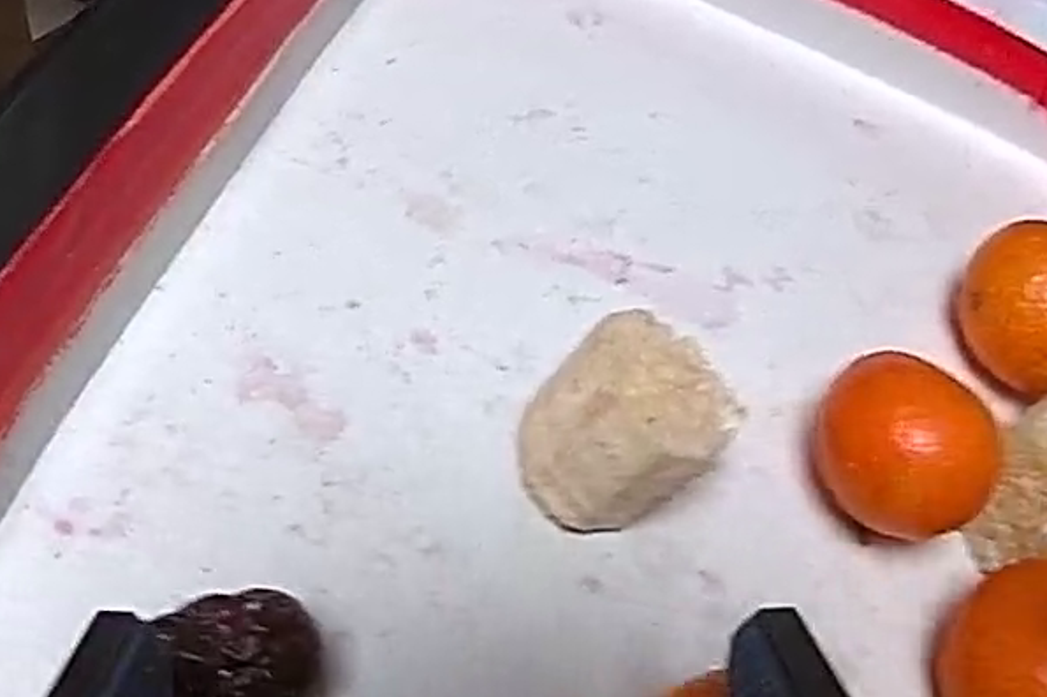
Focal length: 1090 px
Would turning the camera right reduce the error in centring the orange near (1040, 652)?
=> yes
Sliding the camera sideways to centre the dark wrinkled date near (248, 652), which way should it move, left or right?
=> left
Suppose a toss meant for the orange near (1040, 652) hit the dark wrinkled date near (248, 652) instead. Did it go wide to the right or left of the target, as seen by the camera?
=> left
